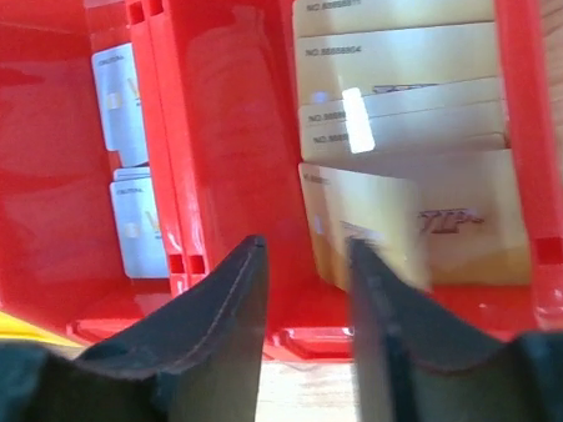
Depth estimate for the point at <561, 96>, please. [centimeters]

~19 centimeters

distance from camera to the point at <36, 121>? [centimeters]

~27 centimeters

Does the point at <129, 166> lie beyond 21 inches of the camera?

no

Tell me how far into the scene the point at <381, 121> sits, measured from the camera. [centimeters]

~22 centimeters

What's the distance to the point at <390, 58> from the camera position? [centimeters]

~21 centimeters

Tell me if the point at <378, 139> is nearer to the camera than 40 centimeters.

yes

